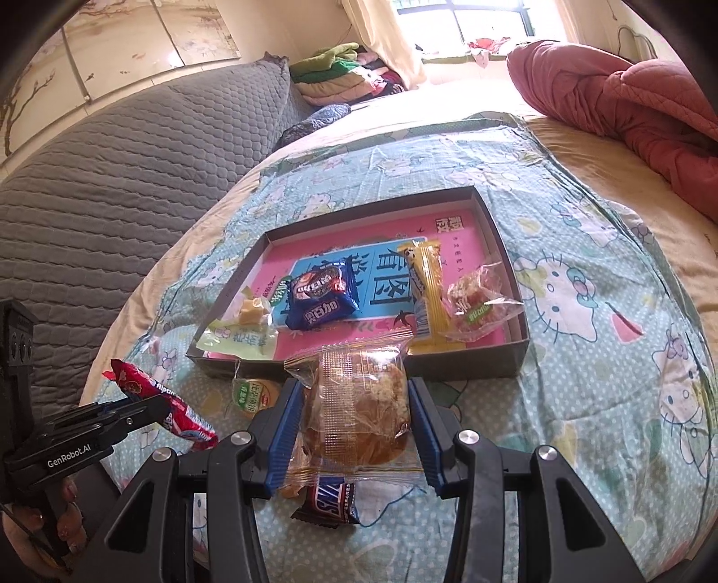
Compute the depth of the small green-labelled cake seen at (254, 395) in camera coordinates. 19.3 cm
How far do you reckon the small green-labelled cake seen at (254, 395) is from the yellow bar seen at (426, 292)? 14.9 cm
Could you estimate how far the red snack packet seen at (155, 389) is from the camera? 16.2 cm
What's the camera's distance to the yellow bar seen at (426, 292)? 19.2 cm
